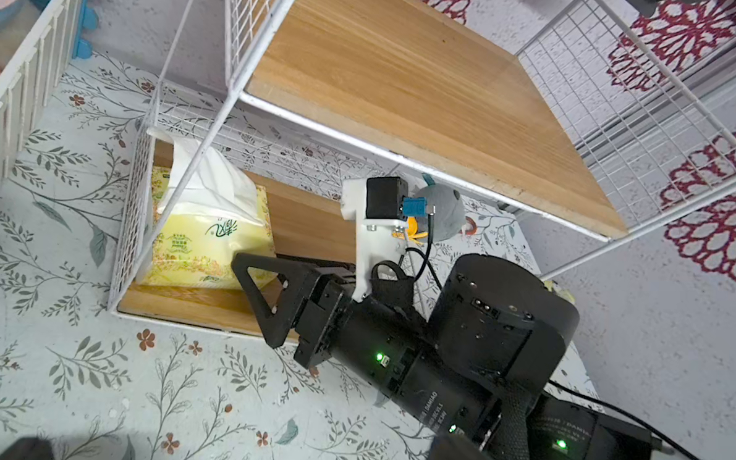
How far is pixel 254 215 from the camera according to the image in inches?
14.83

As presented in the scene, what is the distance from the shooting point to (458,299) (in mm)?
276

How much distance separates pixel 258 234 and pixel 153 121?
0.478ft

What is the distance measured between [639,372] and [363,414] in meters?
0.562

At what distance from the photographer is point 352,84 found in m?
0.223

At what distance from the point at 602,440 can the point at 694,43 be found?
2.258 feet

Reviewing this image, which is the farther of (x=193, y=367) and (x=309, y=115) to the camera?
(x=193, y=367)

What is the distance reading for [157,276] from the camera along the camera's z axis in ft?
0.991

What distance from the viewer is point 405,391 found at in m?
0.310

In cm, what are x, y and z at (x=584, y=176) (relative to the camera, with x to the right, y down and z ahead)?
(15.0, -3.7, 36.1)

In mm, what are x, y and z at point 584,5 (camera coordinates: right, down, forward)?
(266, -274, 634)

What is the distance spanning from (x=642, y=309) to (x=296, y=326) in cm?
70.0

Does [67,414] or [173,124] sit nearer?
[67,414]

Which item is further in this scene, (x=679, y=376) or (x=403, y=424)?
(x=679, y=376)

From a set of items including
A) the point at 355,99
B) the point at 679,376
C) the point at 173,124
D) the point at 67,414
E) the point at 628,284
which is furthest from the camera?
the point at 628,284

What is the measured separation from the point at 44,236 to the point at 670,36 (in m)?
0.859

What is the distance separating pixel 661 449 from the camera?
0.288 metres

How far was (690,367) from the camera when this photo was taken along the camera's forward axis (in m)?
0.765

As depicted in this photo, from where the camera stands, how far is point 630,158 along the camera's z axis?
887 mm

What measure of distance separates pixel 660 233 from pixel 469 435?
684mm

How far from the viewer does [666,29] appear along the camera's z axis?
727mm

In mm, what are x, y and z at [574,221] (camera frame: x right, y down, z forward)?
(129, -6, 323)

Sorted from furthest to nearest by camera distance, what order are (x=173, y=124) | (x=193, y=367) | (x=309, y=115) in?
1. (x=173, y=124)
2. (x=193, y=367)
3. (x=309, y=115)
